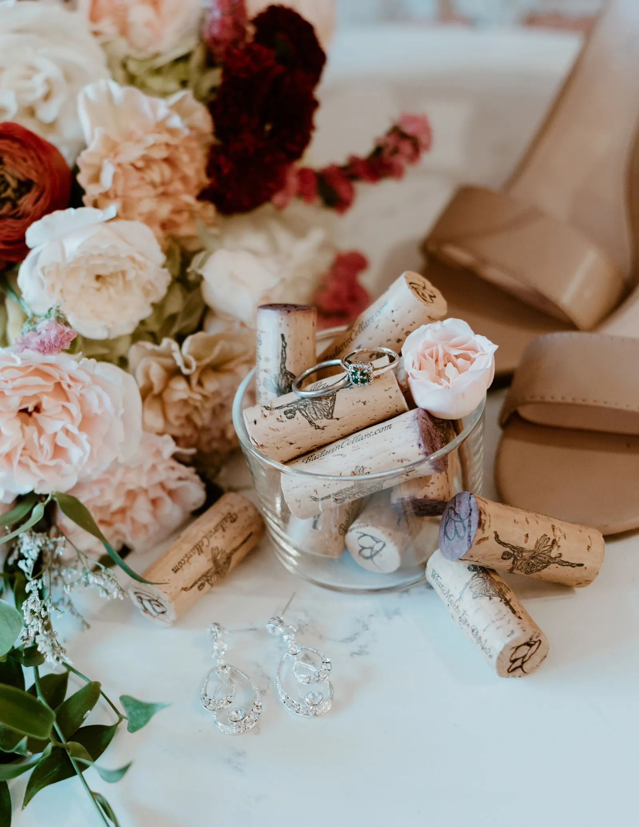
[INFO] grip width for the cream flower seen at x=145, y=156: 6.2 cm.
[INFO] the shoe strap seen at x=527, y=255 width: 3.4 cm.
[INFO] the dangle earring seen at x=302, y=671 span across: 1.7 cm.
